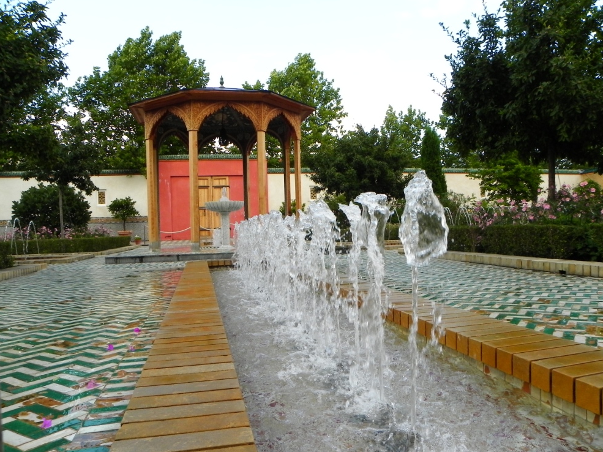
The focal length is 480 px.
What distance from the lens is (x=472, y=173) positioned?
888 inches

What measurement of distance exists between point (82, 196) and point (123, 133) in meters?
7.90

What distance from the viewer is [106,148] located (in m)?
23.8

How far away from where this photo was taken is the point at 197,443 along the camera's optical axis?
128 cm

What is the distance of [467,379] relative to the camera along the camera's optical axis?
7.56 ft

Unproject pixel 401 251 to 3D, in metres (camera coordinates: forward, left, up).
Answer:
(11.47, -2.42, -0.61)

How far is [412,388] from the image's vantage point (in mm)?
1935

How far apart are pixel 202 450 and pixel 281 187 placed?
67.5ft

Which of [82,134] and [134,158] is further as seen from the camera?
[134,158]

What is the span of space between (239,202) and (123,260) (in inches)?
138

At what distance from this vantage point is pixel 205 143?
13557 mm

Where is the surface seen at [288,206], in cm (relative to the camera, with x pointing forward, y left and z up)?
(1178, 32, 48)

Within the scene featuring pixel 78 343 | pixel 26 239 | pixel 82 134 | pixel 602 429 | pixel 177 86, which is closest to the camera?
pixel 602 429

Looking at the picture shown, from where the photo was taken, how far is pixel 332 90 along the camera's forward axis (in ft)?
88.9

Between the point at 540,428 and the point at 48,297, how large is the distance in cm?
506

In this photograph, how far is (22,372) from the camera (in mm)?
2446

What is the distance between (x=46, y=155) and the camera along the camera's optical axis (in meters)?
9.51

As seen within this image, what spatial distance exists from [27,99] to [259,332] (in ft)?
21.9

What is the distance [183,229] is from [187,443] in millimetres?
18308

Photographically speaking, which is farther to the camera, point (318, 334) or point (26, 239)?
point (26, 239)

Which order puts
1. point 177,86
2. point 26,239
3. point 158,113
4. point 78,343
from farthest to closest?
point 177,86 > point 26,239 > point 158,113 > point 78,343

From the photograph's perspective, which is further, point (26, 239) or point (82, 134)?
point (82, 134)

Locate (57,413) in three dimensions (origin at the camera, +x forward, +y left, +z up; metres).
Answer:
(1.86, 0.96, -0.73)
